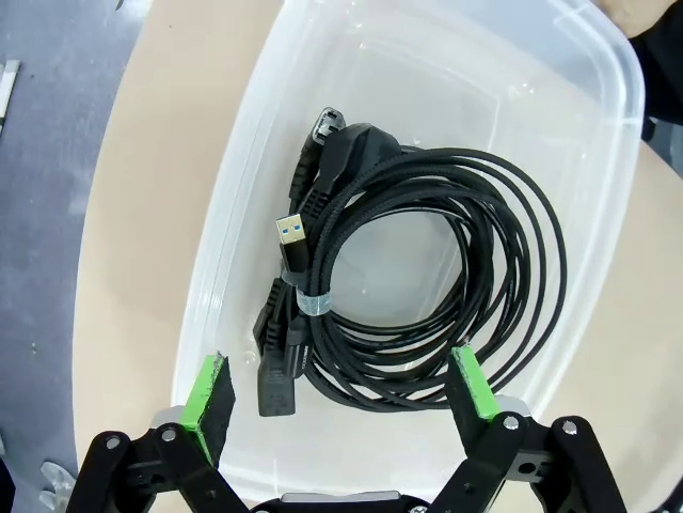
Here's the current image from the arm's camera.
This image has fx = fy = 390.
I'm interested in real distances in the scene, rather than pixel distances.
line length point [383, 226] to point [416, 28]:
15 centimetres
point [416, 28] z distance from camera:
24 centimetres
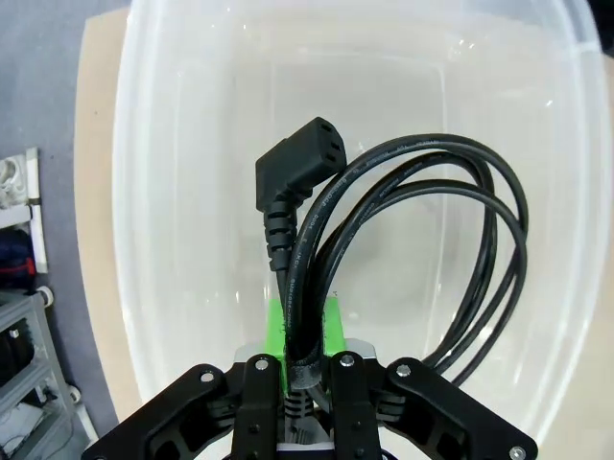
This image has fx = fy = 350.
line length point [266, 47] to point [87, 316]:
138 centimetres
point [110, 260] z distance from camera:
24 centimetres
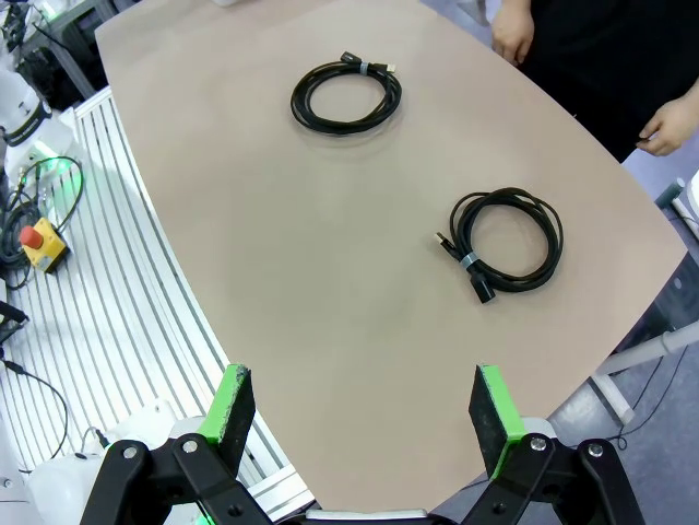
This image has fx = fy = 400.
line length point [643, 39] to point [306, 277]:
67 centimetres
point [512, 284] z distance from camera:
41 centimetres
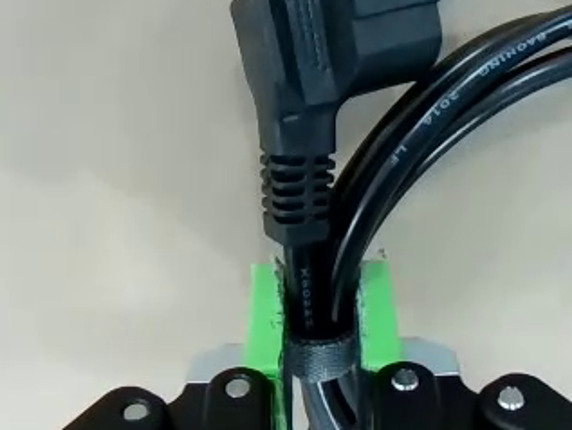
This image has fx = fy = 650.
line length point [266, 418] to point [544, 186]:
10 centimetres
point [544, 186] z distance from camera:
17 centimetres
